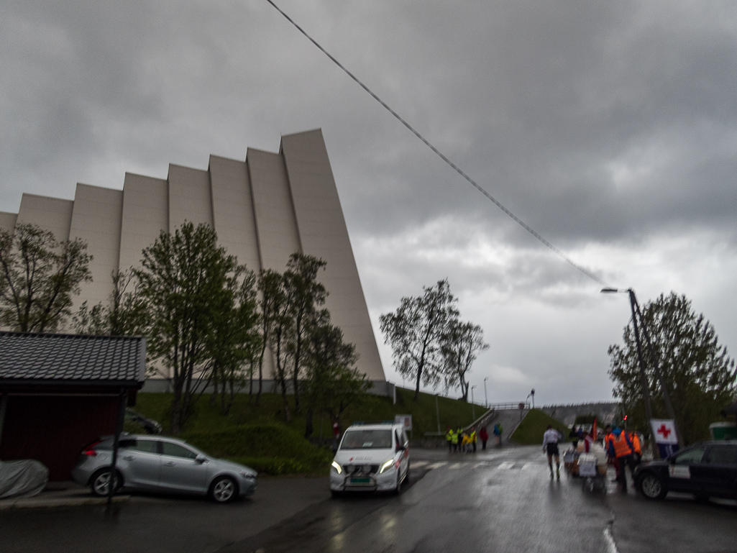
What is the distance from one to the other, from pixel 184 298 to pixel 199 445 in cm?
561

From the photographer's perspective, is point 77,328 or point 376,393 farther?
point 376,393

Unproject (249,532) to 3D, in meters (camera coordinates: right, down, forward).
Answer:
(-2.00, 4.31, 8.65)

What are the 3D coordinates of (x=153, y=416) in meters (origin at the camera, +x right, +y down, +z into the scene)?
(-13.86, 9.04, 33.09)

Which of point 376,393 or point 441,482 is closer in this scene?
point 441,482

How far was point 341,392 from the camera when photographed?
32.2 m

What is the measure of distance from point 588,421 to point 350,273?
113 ft

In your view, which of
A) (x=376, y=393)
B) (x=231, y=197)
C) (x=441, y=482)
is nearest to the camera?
(x=441, y=482)

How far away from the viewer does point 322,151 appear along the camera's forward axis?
58.9 metres

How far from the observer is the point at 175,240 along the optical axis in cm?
2136

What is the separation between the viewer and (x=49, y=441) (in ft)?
45.8

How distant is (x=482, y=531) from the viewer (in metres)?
8.06

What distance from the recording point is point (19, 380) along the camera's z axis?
1020 cm

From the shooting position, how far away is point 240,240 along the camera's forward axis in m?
51.3

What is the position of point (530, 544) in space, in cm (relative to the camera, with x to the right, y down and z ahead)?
(228, 377, 724)

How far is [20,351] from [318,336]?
23143mm

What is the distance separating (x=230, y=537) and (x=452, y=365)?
4213 centimetres

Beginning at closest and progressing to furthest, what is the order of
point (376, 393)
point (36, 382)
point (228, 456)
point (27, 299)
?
point (36, 382), point (228, 456), point (27, 299), point (376, 393)

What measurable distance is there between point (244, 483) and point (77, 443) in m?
5.95

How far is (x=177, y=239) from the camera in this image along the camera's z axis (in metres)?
21.2

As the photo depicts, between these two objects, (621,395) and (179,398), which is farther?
(621,395)

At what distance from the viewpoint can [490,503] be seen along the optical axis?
35.9 ft

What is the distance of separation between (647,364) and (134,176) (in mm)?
50877
